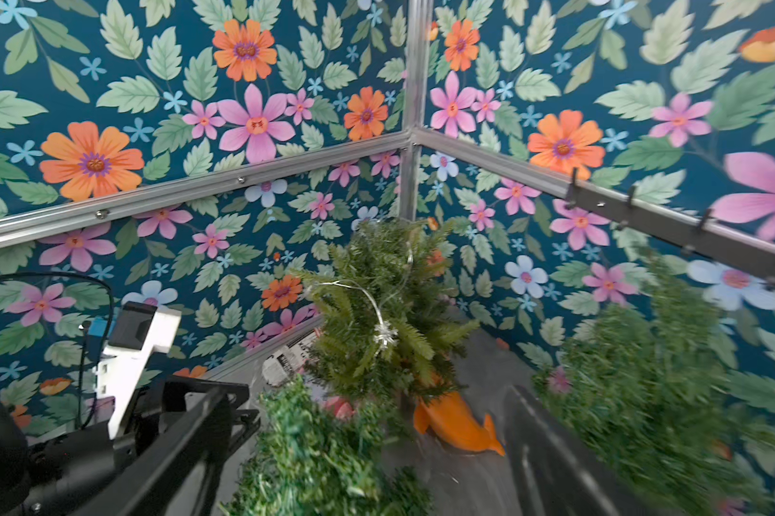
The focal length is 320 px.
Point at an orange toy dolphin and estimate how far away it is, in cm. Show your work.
Pixel: (446, 415)
Endpoints: (417, 404), (495, 434)
Apparent size = √((495 - 417)² + (434 - 404)²) = 84 px
Real size ≈ 14.8 cm
Depth = focal length × real size / apparent size = 320 × 14.8 / 84 = 56.4 cm
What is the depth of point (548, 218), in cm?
59.8
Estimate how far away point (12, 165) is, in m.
0.428
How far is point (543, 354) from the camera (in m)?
0.688
